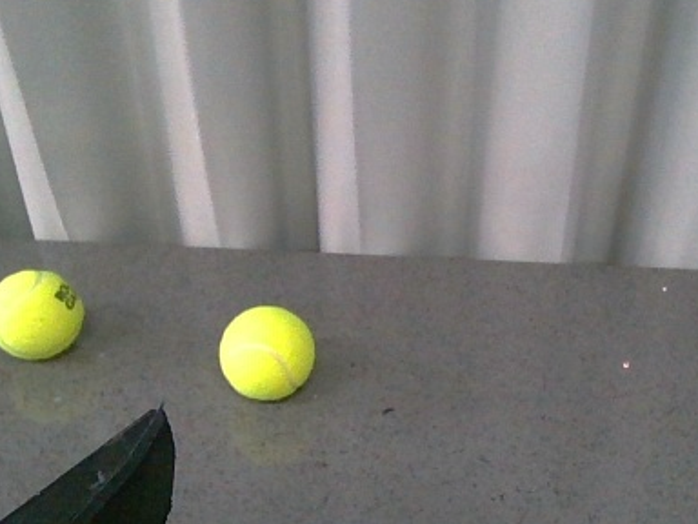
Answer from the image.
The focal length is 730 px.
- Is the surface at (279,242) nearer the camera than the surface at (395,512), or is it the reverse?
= surface at (395,512)
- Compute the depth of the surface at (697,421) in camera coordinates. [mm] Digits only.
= 507
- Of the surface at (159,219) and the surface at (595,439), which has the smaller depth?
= surface at (595,439)
